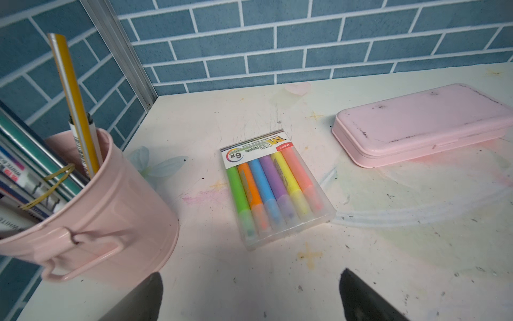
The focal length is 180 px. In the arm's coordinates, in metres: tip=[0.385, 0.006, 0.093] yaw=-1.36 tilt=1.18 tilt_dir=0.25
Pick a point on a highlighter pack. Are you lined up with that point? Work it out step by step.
Highlighter pack: at (274, 191)
Going straight down, the gripper lands at: (260, 299)
Gap right in the image ≈ 0.022 m
Gap up in the image ≈ 0.097 m
Image right, in the arm's axes = (cos(yaw), sin(yaw)) = (cos(-1.36), sin(-1.36)) = (0.209, -0.978)
Image up, in the arm's axes = (-sin(yaw), cos(yaw)) = (0.978, 0.209)
Move = gap right × image right + gap up × image up = 0.022 × (0.209, -0.978) + 0.097 × (0.978, 0.209) = (0.099, -0.001) m
Target = tip + move = (0.385, 0.006) + (0.099, -0.001) = (0.484, 0.005) m
Distance to move = √(0.099² + (-0.001)²) = 0.099 m
Lined up (within 0.02 m)? 0.099 ≥ 0.02, so no
